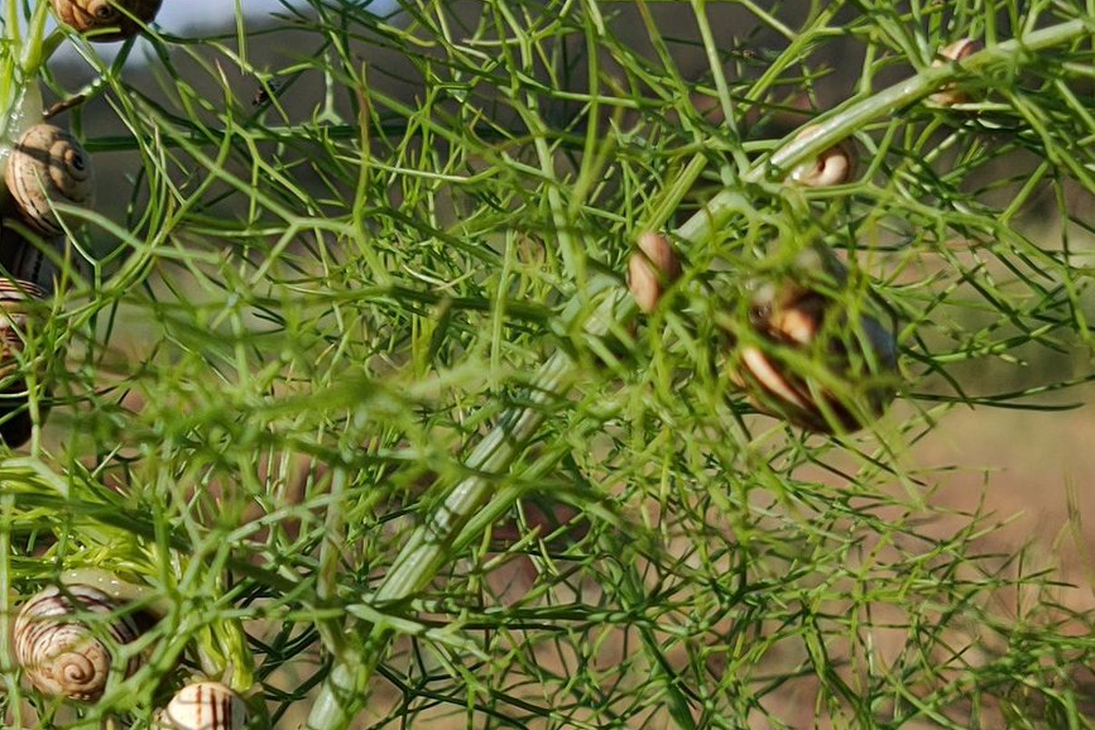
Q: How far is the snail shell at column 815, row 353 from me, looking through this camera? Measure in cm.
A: Maybe 28.1 centimetres.
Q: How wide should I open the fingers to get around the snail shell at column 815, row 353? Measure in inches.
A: Approximately 0.8 inches.
